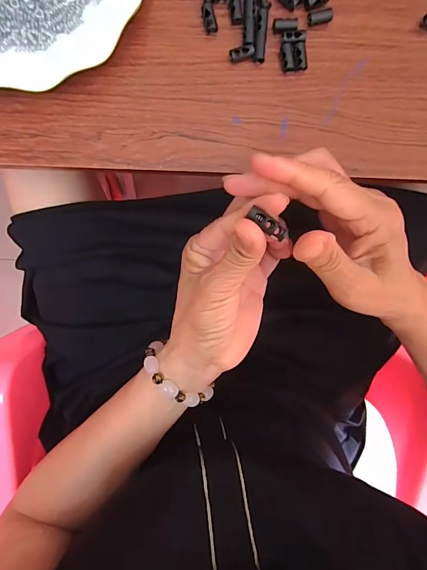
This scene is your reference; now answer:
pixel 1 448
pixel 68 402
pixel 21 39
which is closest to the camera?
pixel 21 39

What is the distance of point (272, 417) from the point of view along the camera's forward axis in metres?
0.35

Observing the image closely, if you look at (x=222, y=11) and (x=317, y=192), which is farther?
(x=222, y=11)

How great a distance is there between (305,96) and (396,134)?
3.28 inches

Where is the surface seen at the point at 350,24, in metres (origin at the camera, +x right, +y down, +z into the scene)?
(0.108, -0.206, 0.281)

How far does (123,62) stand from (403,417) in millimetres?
439

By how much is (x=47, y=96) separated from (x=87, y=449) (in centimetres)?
26.9

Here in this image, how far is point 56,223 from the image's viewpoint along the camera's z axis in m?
0.36

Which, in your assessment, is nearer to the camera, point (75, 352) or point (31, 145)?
point (31, 145)

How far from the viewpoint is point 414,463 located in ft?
1.23

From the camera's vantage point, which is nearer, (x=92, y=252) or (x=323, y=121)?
(x=323, y=121)

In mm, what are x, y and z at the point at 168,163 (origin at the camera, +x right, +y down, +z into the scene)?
(-36, -98, 285)

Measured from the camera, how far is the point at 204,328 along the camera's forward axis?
0.23 m

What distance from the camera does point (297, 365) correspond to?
0.41m

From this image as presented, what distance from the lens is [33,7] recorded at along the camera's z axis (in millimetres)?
253

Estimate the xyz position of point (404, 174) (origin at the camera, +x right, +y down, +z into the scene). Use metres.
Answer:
(0.160, -0.092, 0.296)

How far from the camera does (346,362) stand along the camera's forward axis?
43.0 cm

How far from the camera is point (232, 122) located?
0.928ft

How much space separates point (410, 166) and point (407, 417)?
261mm

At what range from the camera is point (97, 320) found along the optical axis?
378 millimetres

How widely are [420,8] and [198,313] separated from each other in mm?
308

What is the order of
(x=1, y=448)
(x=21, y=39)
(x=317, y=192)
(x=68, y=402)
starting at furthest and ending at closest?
(x=68, y=402)
(x=1, y=448)
(x=21, y=39)
(x=317, y=192)
